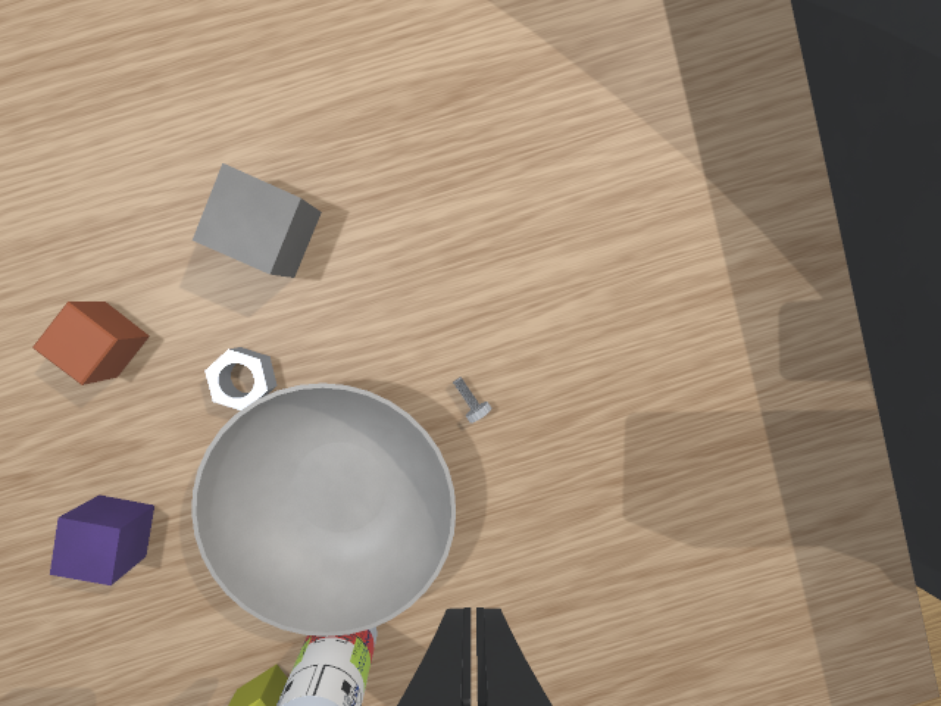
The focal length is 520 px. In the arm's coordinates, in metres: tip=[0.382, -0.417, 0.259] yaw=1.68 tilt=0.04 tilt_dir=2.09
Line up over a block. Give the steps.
Block: at (102, 540)
Spot straight below the gripper: (458, 390)
Offset right in the picture ~ -0.239 m
Offset up in the picture ~ -0.090 m
Picture right, in the arm's axes = (cos(yaw), sin(yaw)) = (cos(1.68), sin(1.68)) = (-0.109, 0.994)
Picture up, in the arm's axes = (-sin(yaw), cos(yaw)) = (-0.994, -0.109)
Move = offset right * picture right + offset up * picture up = -0.239 * (-0.109, 0.994) + (-0.090) * (-0.994, -0.109) = (0.116, -0.228) m
New position = tip + move = (0.382, -0.417) + (0.116, -0.228) = (0.498, -0.645) m
Length of the move = sqrt(0.116**2 + (-0.228)**2) = 0.256 m
Lined up to begin with (within 0.02 m)? 0.256 >= 0.02, so no
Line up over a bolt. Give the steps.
Bolt: at (471, 402)
Spot straight below the gripper: (458, 390)
Offset right in the picture ~ 0.009 m
Offset up in the picture ~ -0.006 m
Picture right, in the arm's axes = (cos(yaw), sin(yaw)) = (cos(1.68), sin(1.68)) = (-0.109, 0.994)
Picture up, in the arm's axes = (-sin(yaw), cos(yaw)) = (-0.994, -0.109)
Move = offset right * picture right + offset up * picture up = 0.009 * (-0.109, 0.994) + (-0.006) * (-0.994, -0.109) = (0.005, 0.010) m
New position = tip + move = (0.382, -0.417) + (0.005, 0.010) = (0.387, -0.407) m
Length of the move = sqrt(0.005**2 + 0.010**2) = 0.011 m
Lined up to begin with (within 0.02 m)? 0.011 < 0.02, so yes
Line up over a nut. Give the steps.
Nut: at (225, 384)
Spot straight below the gripper: (458, 390)
Offset right in the picture ~ -0.165 m
Offset up in the picture ~ 0.009 m
Picture right, in the arm's axes = (cos(yaw), sin(yaw)) = (cos(1.68), sin(1.68)) = (-0.109, 0.994)
Picture up, in the arm's axes = (-sin(yaw), cos(yaw)) = (-0.994, -0.109)
Move = offset right * picture right + offset up * picture up = -0.165 * (-0.109, 0.994) + 0.009 * (-0.994, -0.109) = (0.009, -0.165) m
New position = tip + move = (0.382, -0.417) + (0.009, -0.165) = (0.391, -0.582) m
Length of the move = sqrt(0.009**2 + (-0.165)**2) = 0.165 m
Lined up to begin with (within 0.02 m)? 0.165 >= 0.02, so no
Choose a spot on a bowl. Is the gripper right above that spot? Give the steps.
Bowl: at (324, 509)
Spot straight below the gripper: (458, 390)
Offset right in the picture ~ -0.101 m
Offset up in the picture ~ -0.087 m
Picture right, in the arm's axes = (cos(yaw), sin(yaw)) = (cos(1.68), sin(1.68)) = (-0.109, 0.994)
Picture up, in the arm's axes = (-sin(yaw), cos(yaw)) = (-0.994, -0.109)
Move = offset right * picture right + offset up * picture up = -0.101 * (-0.109, 0.994) + (-0.087) * (-0.994, -0.109) = (0.097, -0.091) m
New position = tip + move = (0.382, -0.417) + (0.097, -0.091) = (0.479, -0.508) m
Length of the move = sqrt(0.097**2 + (-0.091)**2) = 0.133 m
Lined up (within 0.02 m)? 0.133 >= 0.02, so no
